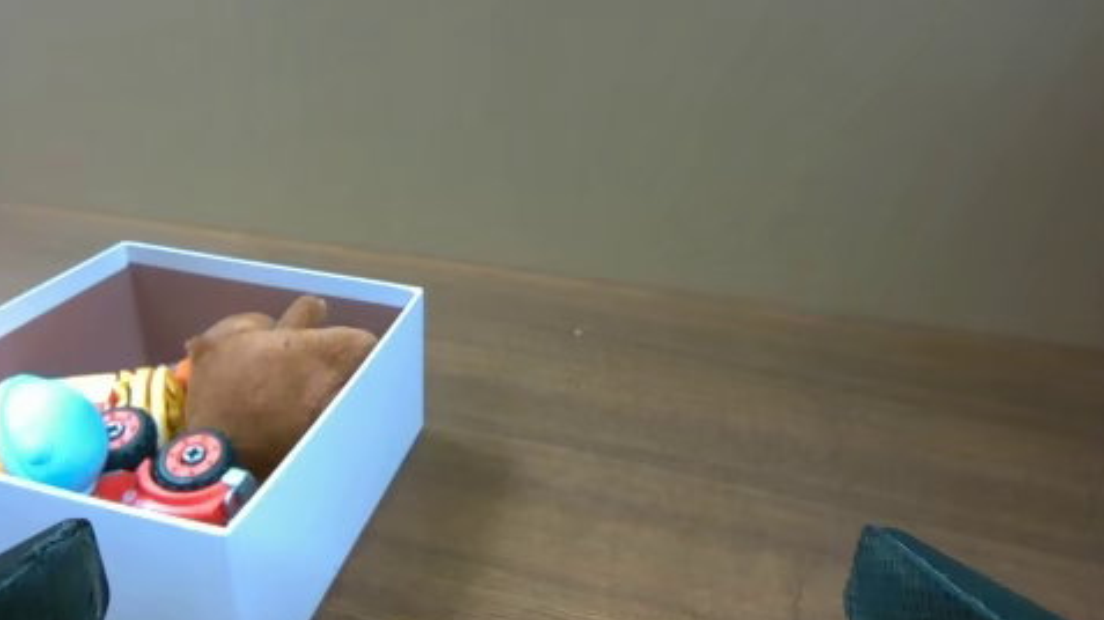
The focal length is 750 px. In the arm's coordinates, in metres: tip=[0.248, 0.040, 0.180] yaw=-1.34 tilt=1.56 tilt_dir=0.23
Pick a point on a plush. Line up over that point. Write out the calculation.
Plush: at (267, 371)
Spot straight below the gripper: below the image
Gap right in the image ≈ -0.097 m
Gap up in the image ≈ 0.227 m
Image right, in the arm's axes = (cos(yaw), sin(yaw)) = (cos(-1.34), sin(-1.34)) = (0.229, -0.973)
Image up, in the arm's axes = (-sin(yaw), cos(yaw)) = (0.973, 0.229)
Move = gap right · image right + gap up · image up = -0.097 · (0.229, -0.973) + 0.227 · (0.973, 0.229) = (0.199, 0.146) m
New position = tip + move = (0.248, 0.040) + (0.199, 0.146) = (0.447, 0.186) m
Length of the move = √(0.199² + 0.146²) = 0.247 m
Lined up to begin with (within 0.02 m)? 0.247 ≥ 0.02, so no
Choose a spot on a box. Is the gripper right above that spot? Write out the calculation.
Box: at (216, 586)
Spot straight below the gripper: below the image
Gap right in the image ≈ -0.082 m
Gap up in the image ≈ 0.109 m
Image right, in the arm's axes = (cos(yaw), sin(yaw)) = (cos(-1.34), sin(-1.34)) = (0.229, -0.973)
Image up, in the arm's axes = (-sin(yaw), cos(yaw)) = (0.973, 0.229)
Move = gap right · image right + gap up · image up = -0.082 · (0.229, -0.973) + 0.109 · (0.973, 0.229) = (0.087, 0.105) m
New position = tip + move = (0.248, 0.040) + (0.087, 0.105) = (0.335, 0.145) m
Length of the move = √(0.087² + 0.105²) = 0.136 m
Lined up (within 0.02 m)? 0.136 ≥ 0.02, so no
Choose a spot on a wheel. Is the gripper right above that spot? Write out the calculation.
Wheel: at (195, 461)
Spot straight below the gripper: below the image
Gap right in the image ≈ -0.113 m
Gap up in the image ≈ 0.175 m
Image right, in the arm's axes = (cos(yaw), sin(yaw)) = (cos(-1.34), sin(-1.34)) = (0.229, -0.973)
Image up, in the arm's axes = (-sin(yaw), cos(yaw)) = (0.973, 0.229)
Move = gap right · image right + gap up · image up = -0.113 · (0.229, -0.973) + 0.175 · (0.973, 0.229) = (0.144, 0.150) m
New position = tip + move = (0.248, 0.040) + (0.144, 0.150) = (0.392, 0.190) m
Length of the move = √(0.144² + 0.150²) = 0.208 m
Lined up (within 0.02 m)? 0.208 ≥ 0.02, so no
